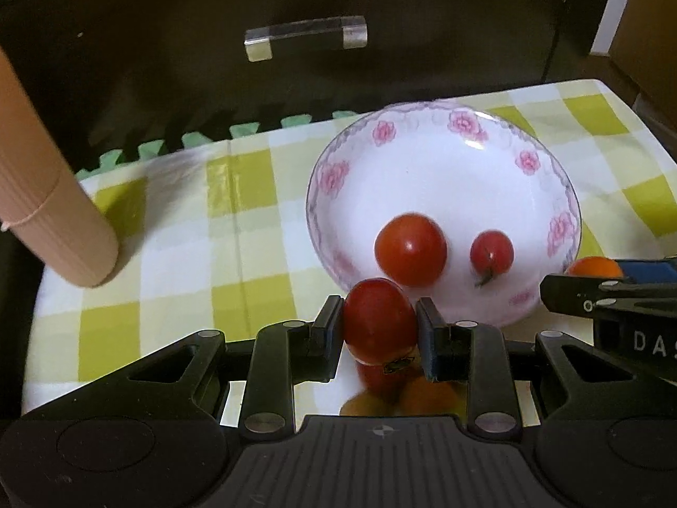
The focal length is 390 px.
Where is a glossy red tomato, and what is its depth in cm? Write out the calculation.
Location: (411, 249)
Opposite edges: (384, 227), (441, 273)
Apparent span = √((441 - 384)² + (273 - 227)²) = 73 px
Physical span ≈ 4.3 cm
Depth = focal length × physical span / apparent span = 390 × 4.3 / 73 = 23.0 cm
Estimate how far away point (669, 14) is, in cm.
58.2
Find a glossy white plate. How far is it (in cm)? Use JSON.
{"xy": [446, 161], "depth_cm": 30.3}
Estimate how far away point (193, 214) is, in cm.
27.8
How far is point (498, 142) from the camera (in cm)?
29.9
